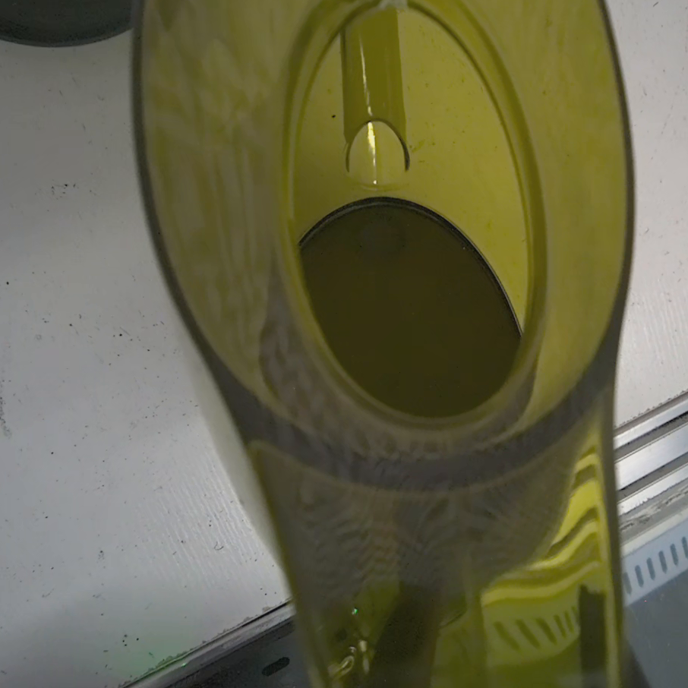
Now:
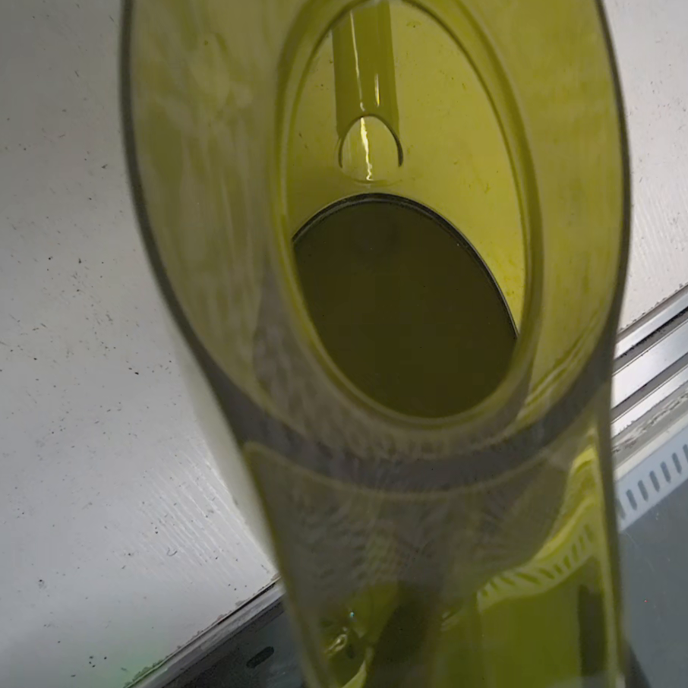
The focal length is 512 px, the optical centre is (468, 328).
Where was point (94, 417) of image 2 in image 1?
[181, 409]
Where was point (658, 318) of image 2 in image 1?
[681, 406]
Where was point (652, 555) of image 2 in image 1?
[653, 636]
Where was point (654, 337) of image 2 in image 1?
[675, 423]
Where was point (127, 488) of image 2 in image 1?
[194, 479]
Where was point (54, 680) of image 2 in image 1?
[89, 652]
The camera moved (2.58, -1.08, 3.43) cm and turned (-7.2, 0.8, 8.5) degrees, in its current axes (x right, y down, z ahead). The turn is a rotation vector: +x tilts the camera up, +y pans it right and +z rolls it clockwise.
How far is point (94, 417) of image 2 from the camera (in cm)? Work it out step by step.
In image 1: (181, 409)
Lens distortion: small
Corrected for the turn = (181, 409) rotated by (7.2, -0.8, -8.5) degrees = (187, 386)
Shift in x = 187 − 94 = 93 px
Pixels from centre = 187 − 468 = -281 px
Depth = (focal length × move right − pixels from centre × move ahead) / shift = (512 × 2.58 − (-281) × 3.43) / 93 = (1320.96 − (-963.83)) / 93 = 2284.79 / 93 = 24.6 cm
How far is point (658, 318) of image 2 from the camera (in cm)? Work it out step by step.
In image 1: (681, 406)
Lens distortion: small
Corrected for the turn = (681, 406) rotated by (7.2, -0.8, -8.5) degrees = (675, 310)
Shift in x = 675 − 658 = 17 px
Pixels from centre = 675 − 468 = 207 px
Depth = (focal length × move right − pixels from centre × move ahead) / shift = (512 × 2.58 − 207 × 3.43) / 17 = (1320.96 − 710.01) / 17 = 610.95 / 17 = 35.9 cm
